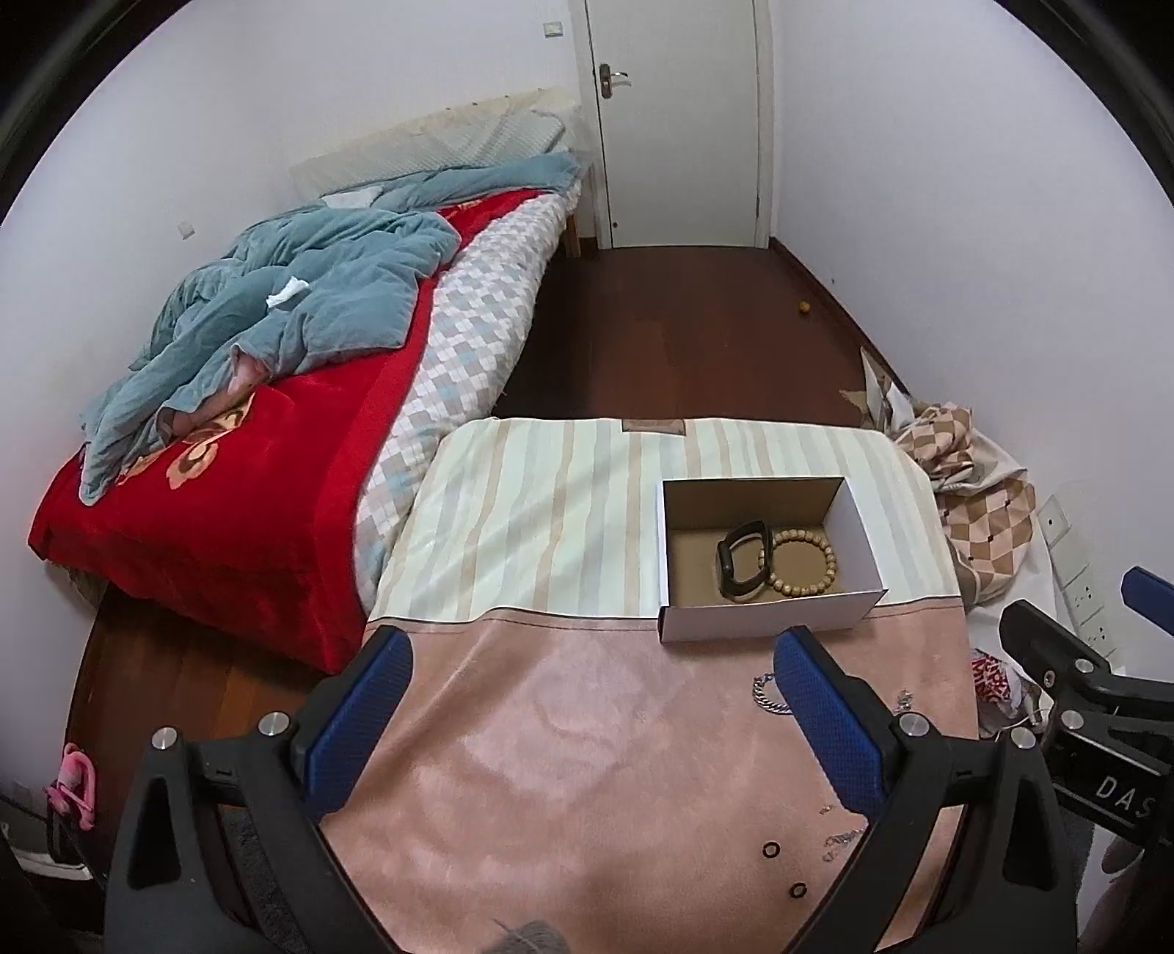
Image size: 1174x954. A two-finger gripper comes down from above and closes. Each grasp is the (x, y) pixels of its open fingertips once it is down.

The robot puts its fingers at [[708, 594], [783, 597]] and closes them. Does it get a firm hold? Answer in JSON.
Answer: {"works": false, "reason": "slips"}

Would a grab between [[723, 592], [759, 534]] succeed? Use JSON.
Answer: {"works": false, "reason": "finger_hits_object"}

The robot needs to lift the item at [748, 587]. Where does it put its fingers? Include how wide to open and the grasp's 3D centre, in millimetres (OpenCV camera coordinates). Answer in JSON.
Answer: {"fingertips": [[703, 563], [780, 560]], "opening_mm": 73, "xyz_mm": [137, 57, 385]}

